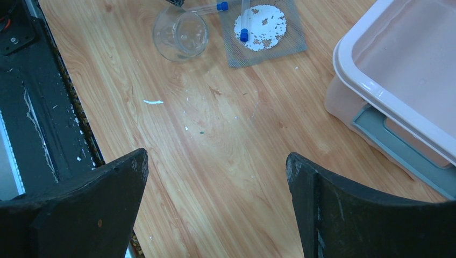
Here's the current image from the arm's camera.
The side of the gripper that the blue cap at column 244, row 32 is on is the right.
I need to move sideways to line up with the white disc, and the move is 0.07 meters right.
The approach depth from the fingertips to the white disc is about 0.28 meters.
